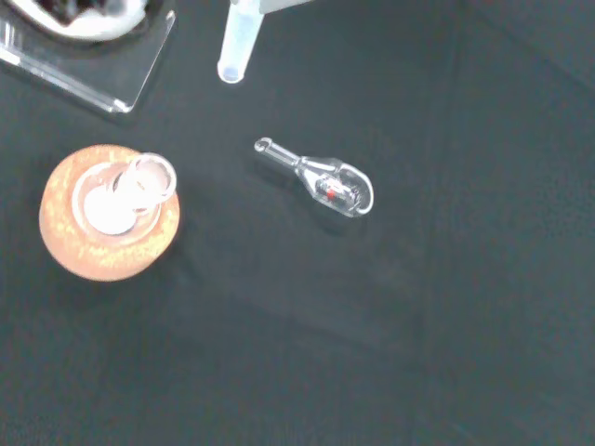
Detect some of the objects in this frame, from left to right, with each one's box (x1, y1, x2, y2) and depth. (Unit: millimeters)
clear plastic tray: [0, 0, 177, 113]; 402 mm
round cork ring: [39, 145, 179, 282]; 329 mm
small clear glass flask: [72, 153, 177, 245]; 339 mm
small clear glass flask: [255, 138, 374, 217]; 455 mm

